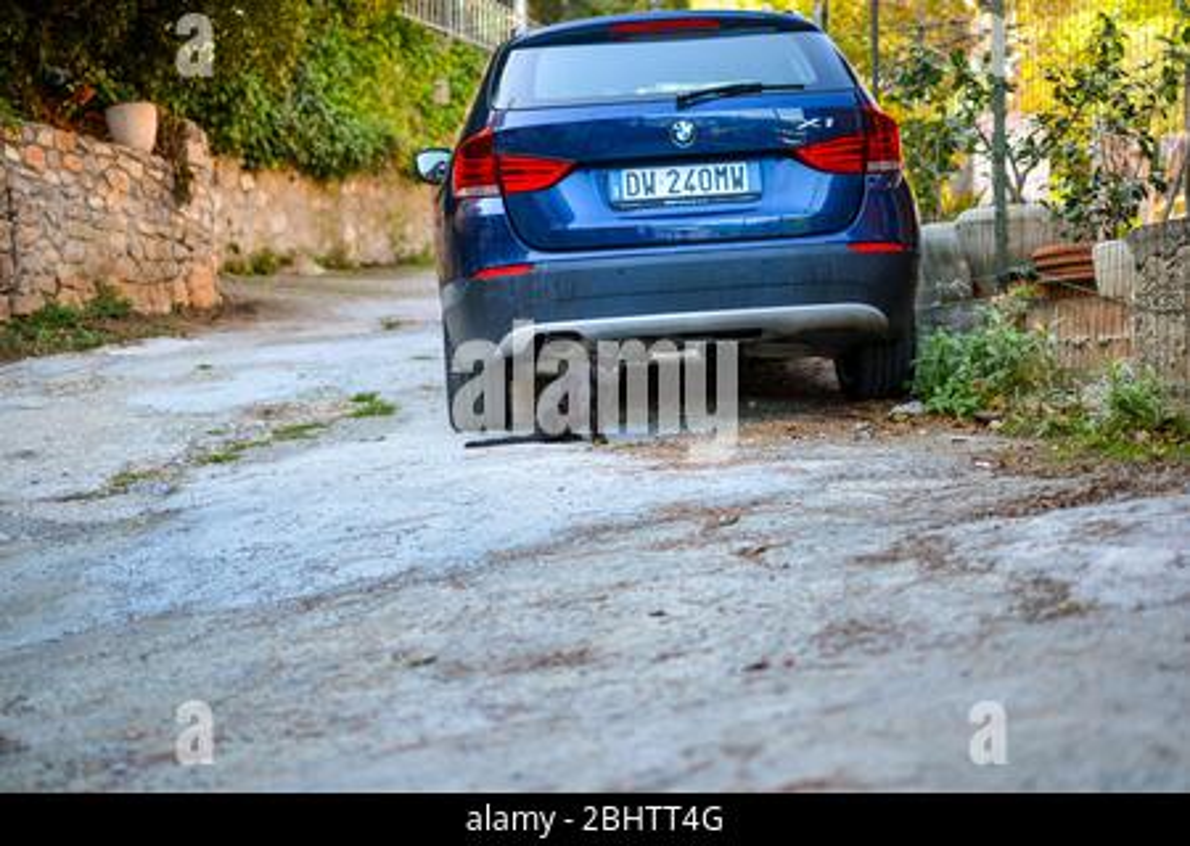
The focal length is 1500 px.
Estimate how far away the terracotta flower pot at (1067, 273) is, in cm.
729.7
